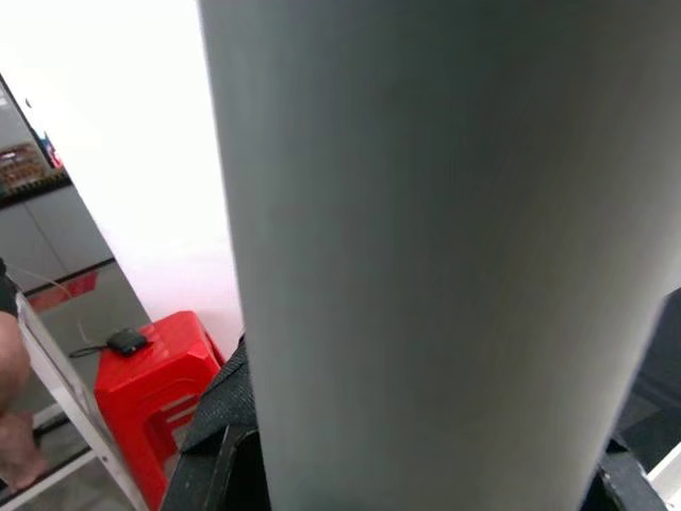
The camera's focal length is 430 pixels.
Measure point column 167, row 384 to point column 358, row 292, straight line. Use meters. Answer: 0.997 meters
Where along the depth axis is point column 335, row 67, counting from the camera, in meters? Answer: 0.044 meters
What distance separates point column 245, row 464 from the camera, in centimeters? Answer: 6.5 centimeters
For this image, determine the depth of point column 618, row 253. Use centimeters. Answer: 4.8 centimeters
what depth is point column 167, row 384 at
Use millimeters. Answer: 932 millimeters
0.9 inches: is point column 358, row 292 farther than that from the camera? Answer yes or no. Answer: yes
